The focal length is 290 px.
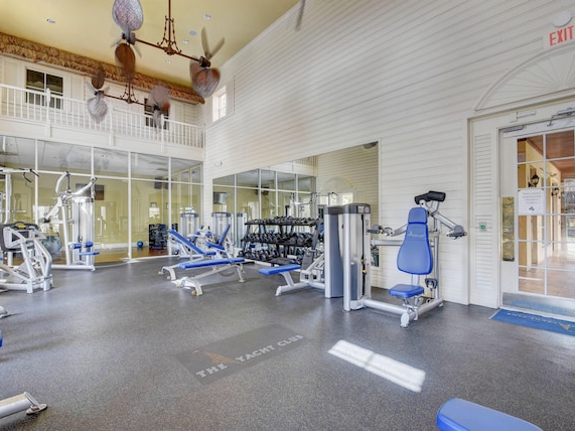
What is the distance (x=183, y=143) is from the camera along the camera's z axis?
1034 centimetres

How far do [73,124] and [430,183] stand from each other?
9486 millimetres

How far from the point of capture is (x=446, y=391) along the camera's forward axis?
2035mm

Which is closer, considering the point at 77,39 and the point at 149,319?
the point at 149,319

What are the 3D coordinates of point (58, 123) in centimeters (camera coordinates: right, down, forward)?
(-630, -254, 785)

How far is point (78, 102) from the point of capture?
884 cm

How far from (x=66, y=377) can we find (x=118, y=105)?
33.1ft

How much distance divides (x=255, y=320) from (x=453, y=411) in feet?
8.58

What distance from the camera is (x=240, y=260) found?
5.35 m

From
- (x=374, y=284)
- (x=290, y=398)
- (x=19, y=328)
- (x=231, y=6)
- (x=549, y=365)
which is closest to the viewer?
(x=290, y=398)

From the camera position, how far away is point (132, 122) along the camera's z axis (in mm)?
9923

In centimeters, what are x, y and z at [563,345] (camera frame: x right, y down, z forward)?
(253, 120, 279)

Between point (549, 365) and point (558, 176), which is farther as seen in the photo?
point (558, 176)

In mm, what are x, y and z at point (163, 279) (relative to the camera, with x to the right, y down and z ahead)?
(-2479, 1275, 5767)

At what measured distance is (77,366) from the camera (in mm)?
2313

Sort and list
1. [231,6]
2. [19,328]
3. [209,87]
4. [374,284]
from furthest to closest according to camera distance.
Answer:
[231,6] → [374,284] → [209,87] → [19,328]

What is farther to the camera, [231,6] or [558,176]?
[231,6]

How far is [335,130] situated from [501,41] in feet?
8.83

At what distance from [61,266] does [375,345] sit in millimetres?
7381

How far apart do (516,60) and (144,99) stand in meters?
10.6

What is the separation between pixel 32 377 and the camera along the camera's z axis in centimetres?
214

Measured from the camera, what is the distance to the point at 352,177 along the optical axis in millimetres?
5545

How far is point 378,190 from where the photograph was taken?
5.12m
